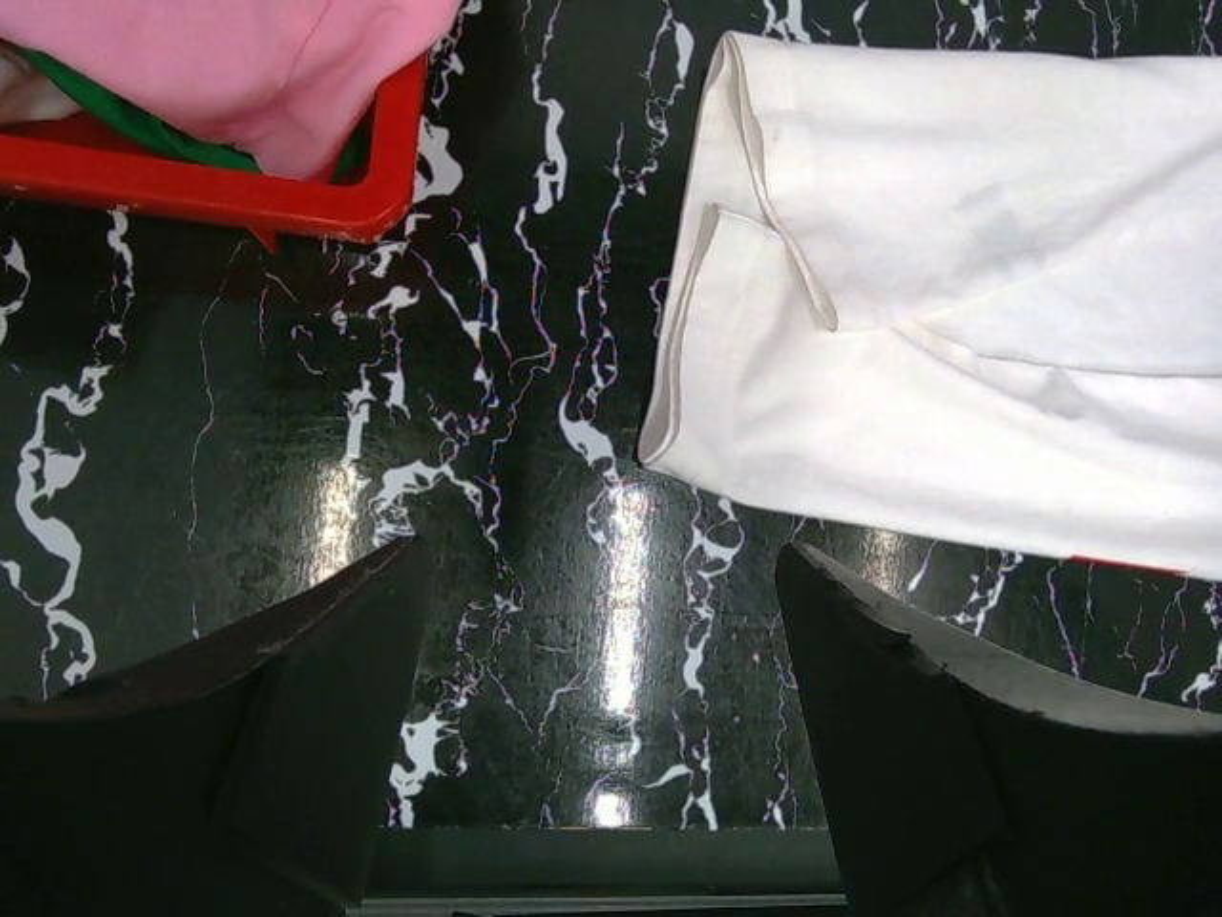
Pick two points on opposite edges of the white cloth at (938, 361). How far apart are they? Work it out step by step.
Physical size: about 24.3 cm
Edges: (929, 536), (954, 52)
Apparent size = sqrt((954 - 929)^2 + (536 - 52)^2) = 485 px
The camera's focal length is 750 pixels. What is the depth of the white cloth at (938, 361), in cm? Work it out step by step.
Distance from the camera = focal length * physical size / apparent size = 750 * 24.3 / 485 = 37.6 cm
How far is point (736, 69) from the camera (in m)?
0.348
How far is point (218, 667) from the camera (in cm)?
8.2
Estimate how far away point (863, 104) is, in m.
0.360
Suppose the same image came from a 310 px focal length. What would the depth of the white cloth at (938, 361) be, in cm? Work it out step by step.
Distance from the camera = focal length * physical size / apparent size = 310 * 24.3 / 485 = 15.5 cm
